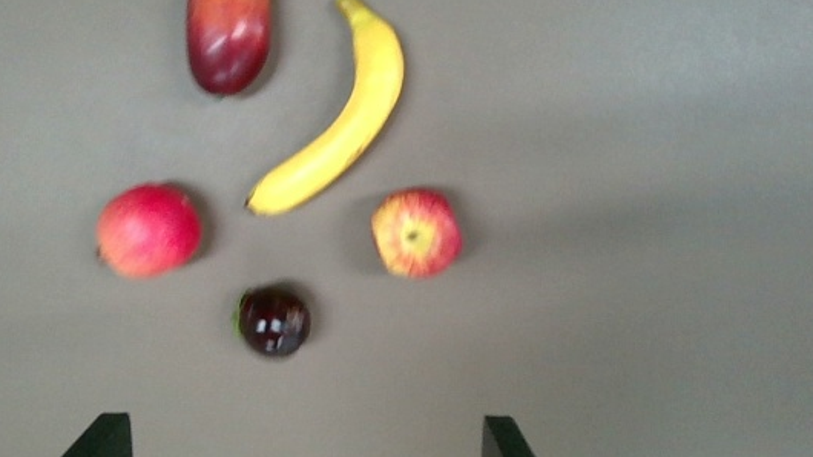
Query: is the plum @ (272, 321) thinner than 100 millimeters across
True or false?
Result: True.
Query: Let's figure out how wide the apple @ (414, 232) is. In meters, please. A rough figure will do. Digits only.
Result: 0.06
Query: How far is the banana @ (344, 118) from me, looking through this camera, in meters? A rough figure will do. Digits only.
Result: 0.46
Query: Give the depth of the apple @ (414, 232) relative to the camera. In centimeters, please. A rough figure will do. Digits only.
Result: 45
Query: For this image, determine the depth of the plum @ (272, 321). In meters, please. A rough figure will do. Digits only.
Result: 0.47
